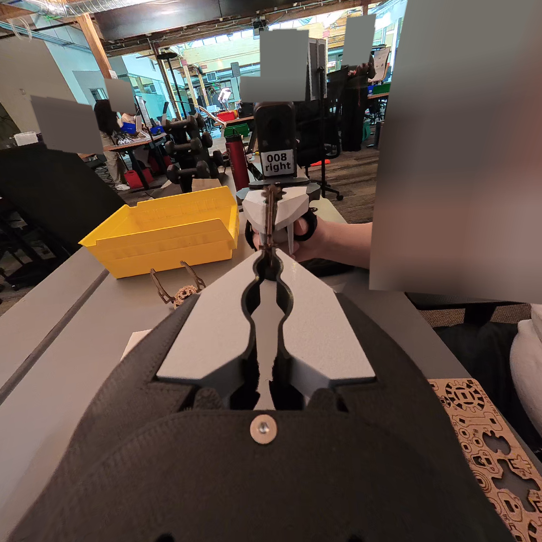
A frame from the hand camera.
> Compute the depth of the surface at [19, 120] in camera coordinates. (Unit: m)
4.822m
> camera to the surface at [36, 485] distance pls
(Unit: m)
0.224m
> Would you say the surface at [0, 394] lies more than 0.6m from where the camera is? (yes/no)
No
